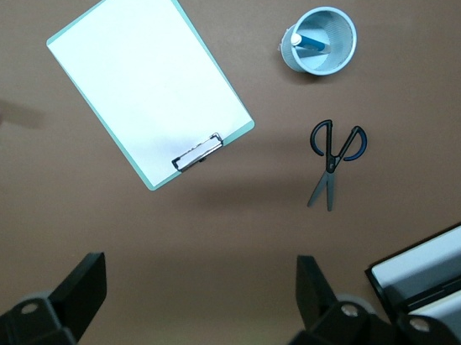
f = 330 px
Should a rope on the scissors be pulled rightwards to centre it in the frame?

No.

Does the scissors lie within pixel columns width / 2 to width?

Yes.

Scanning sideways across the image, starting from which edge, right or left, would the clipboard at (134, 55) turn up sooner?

Left.

